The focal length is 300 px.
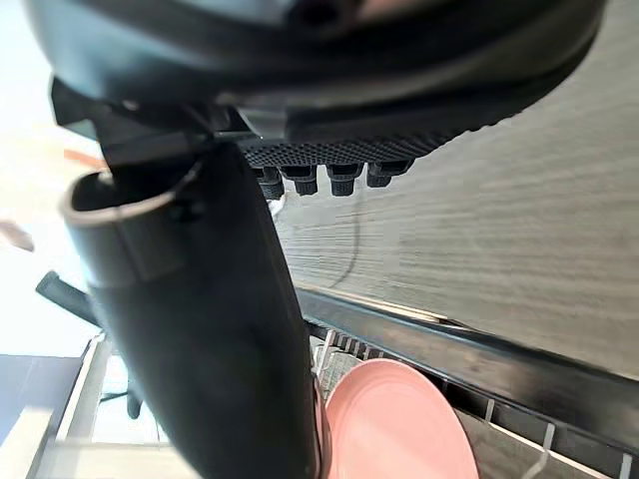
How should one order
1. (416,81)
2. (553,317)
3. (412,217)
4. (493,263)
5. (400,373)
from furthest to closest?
(412,217)
(493,263)
(553,317)
(400,373)
(416,81)

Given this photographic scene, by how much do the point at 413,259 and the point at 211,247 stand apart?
0.937 m

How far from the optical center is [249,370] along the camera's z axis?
62 millimetres

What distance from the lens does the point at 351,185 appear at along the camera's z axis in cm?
13.1

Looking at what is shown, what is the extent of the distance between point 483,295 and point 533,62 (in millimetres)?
774

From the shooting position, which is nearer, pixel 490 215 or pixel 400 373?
pixel 400 373

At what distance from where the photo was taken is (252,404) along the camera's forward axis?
64 millimetres

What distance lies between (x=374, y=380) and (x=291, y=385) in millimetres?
288

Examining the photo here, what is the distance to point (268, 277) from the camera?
2.44 inches

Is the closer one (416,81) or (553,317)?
(416,81)

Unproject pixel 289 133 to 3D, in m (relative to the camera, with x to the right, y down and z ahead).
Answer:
(-0.007, -0.023, 0.063)

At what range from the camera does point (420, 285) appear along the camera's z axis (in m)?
0.883

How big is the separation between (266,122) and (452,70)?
34 millimetres

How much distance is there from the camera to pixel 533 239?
67.7 centimetres

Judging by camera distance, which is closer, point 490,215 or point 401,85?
point 401,85

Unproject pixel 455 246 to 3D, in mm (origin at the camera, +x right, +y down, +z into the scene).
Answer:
(363, 7, 831)

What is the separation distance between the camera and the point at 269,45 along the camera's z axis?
43mm

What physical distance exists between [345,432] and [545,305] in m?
0.514

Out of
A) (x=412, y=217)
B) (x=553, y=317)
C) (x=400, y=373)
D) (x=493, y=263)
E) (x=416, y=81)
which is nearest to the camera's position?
(x=416, y=81)

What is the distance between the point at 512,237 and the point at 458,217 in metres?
0.170

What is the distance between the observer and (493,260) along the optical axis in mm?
732

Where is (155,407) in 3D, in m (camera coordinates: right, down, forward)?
(-0.032, 0.031, 0.058)

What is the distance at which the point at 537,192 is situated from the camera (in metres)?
0.706
